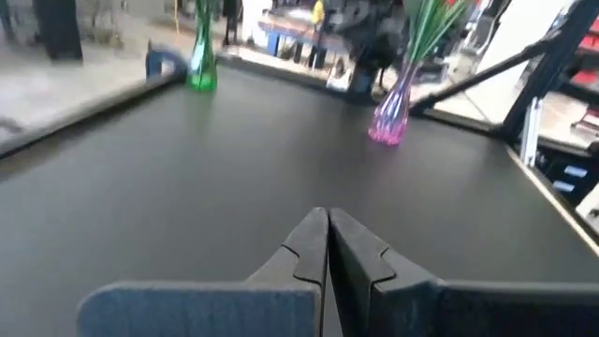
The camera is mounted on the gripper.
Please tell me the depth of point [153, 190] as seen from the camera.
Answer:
33.5 cm.
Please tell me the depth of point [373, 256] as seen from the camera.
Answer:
6.9 cm.
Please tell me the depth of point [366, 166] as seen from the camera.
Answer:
47.4 cm.
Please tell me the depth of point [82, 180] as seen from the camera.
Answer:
32.5 cm.
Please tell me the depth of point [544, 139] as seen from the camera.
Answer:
71.6 cm.
